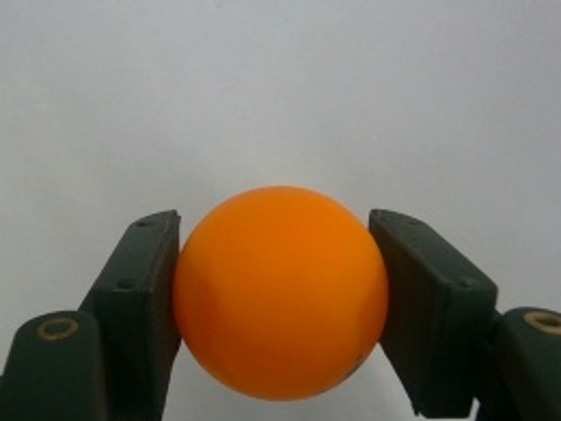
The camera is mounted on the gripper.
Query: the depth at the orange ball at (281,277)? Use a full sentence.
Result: The orange ball at (281,277) has a depth from the camera of 3.4in.
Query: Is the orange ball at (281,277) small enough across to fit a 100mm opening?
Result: Yes
